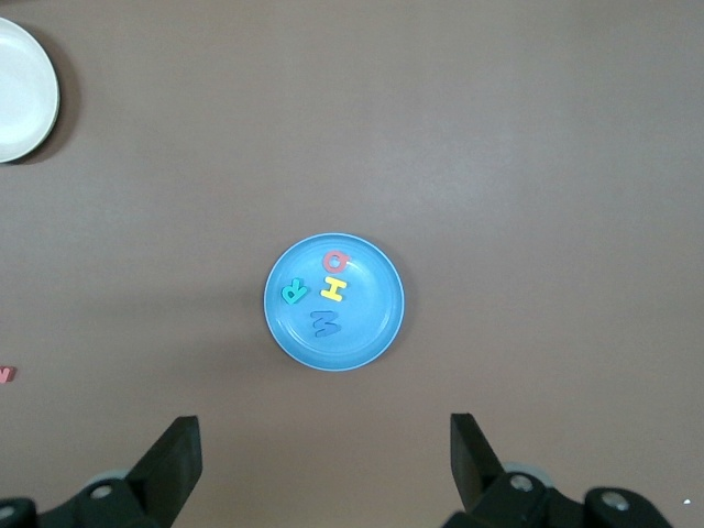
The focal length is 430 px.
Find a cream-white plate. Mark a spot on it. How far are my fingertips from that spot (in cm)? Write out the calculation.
Where the fingertips would meet: at (326, 420), depth ~ 16.4 cm
Cream-white plate: at (28, 76), depth ~ 59.9 cm
Ahead = object depth - fingertip depth = 59.9 - 16.4 = 43.5 cm
Right of the fingertips ~ -45.2 cm
Down from the fingertips ~ -32.9 cm
Total distance = sqrt(ahead**2 + right**2 + down**2) = sqrt(43.5**2 + (-45.2)**2 + (-32.9)**2) = 70.8 cm
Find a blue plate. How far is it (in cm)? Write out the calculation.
Location: (333, 292)
Edge pixels: (264, 301), (403, 301)
Span in the image = 403 - 264 = 139 px
True span ~ 19.6 cm
Depth = focal length * true span / span in the image = 430 * 19.6 / 139 = 60.6 cm
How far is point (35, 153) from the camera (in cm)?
61.6
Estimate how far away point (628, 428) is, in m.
0.628
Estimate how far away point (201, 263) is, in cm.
62.3
